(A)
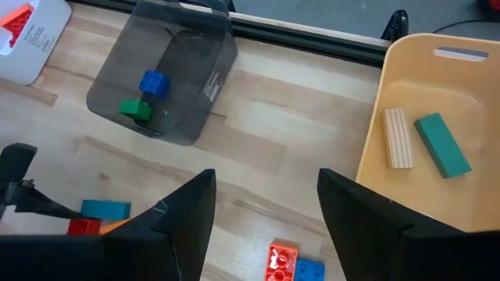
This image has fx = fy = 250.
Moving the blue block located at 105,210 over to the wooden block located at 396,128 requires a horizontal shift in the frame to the right.
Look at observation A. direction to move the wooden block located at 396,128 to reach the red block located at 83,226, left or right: left
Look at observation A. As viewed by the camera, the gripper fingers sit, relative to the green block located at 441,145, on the left.
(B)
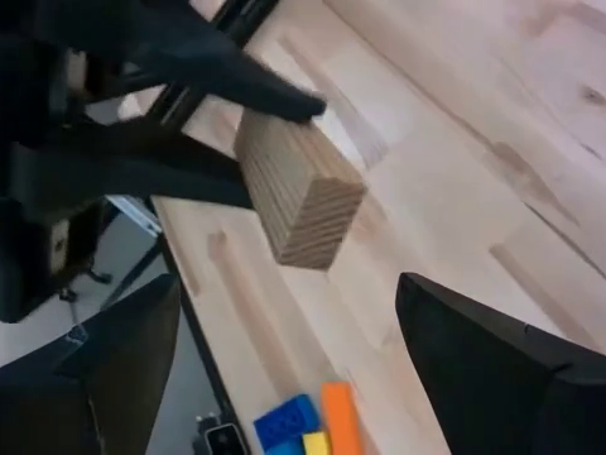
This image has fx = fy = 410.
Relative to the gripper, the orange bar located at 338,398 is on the right.
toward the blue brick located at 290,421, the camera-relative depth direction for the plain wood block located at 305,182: farther
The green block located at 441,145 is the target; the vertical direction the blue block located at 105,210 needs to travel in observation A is up.
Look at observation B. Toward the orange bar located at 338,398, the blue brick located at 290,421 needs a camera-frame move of 0.043 m right, 0.029 m up and 0.017 m back.
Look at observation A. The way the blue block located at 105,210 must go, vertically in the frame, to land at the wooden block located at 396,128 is up.
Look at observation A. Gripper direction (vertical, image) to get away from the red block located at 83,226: up.
